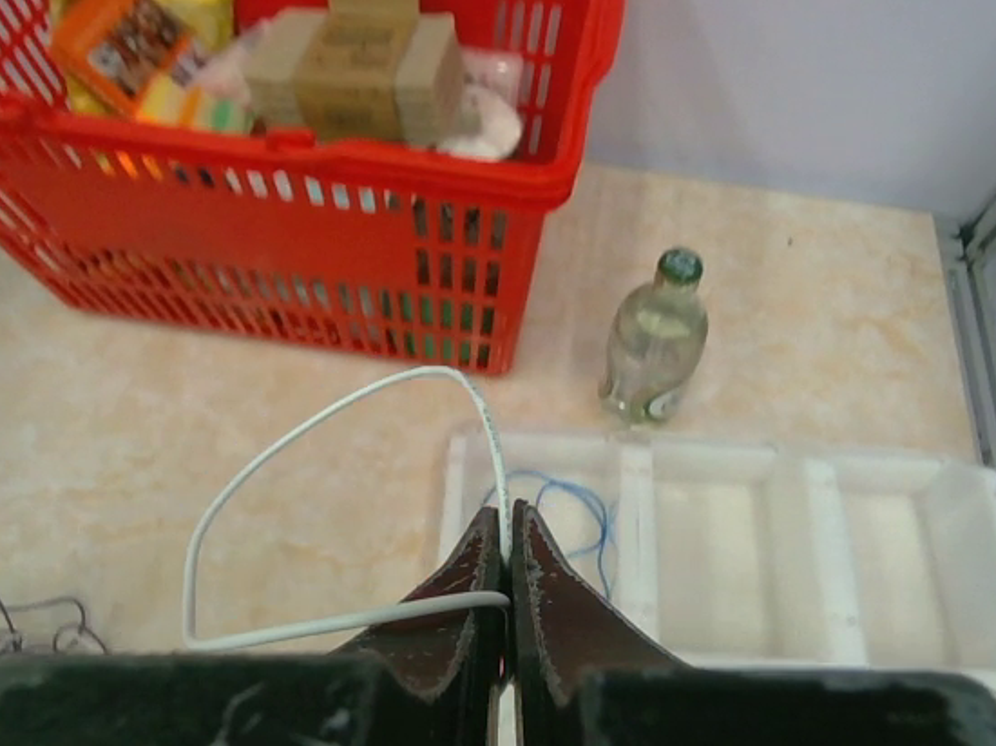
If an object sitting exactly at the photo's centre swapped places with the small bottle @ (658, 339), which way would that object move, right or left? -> Right
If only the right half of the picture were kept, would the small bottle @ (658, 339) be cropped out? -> No
